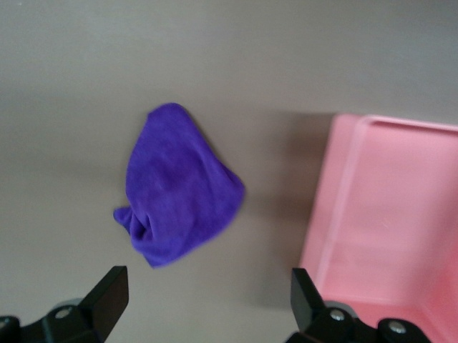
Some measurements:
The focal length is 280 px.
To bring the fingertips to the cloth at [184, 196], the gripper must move 50 millimeters left, 1 millimeter up and 218 millimeters forward.
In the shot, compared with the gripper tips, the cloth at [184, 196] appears higher.
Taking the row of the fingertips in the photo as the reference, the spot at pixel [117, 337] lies below it.
